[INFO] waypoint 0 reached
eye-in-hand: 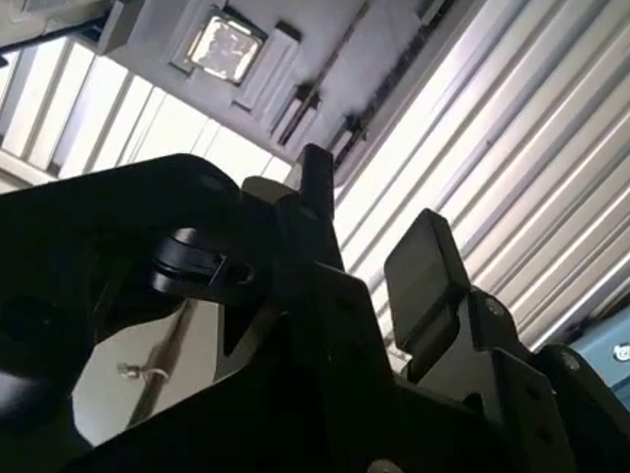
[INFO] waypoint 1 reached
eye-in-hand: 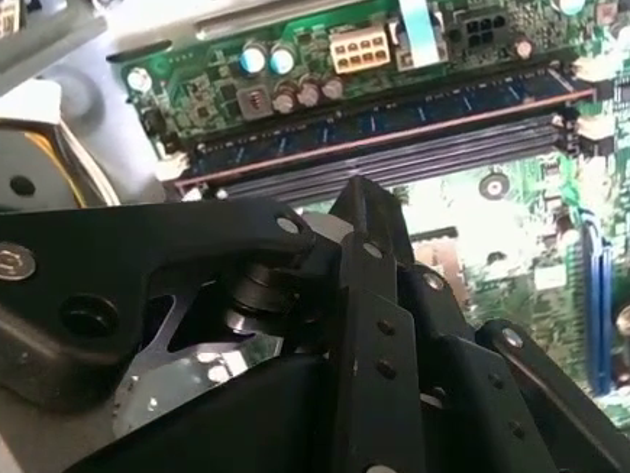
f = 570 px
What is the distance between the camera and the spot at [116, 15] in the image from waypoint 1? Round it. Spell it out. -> eight inches
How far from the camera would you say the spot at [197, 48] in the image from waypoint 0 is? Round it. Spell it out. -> thirteen inches
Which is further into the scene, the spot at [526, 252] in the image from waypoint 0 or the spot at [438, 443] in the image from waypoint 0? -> the spot at [526, 252] in the image from waypoint 0
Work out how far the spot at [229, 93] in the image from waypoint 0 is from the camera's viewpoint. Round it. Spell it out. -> fourteen inches
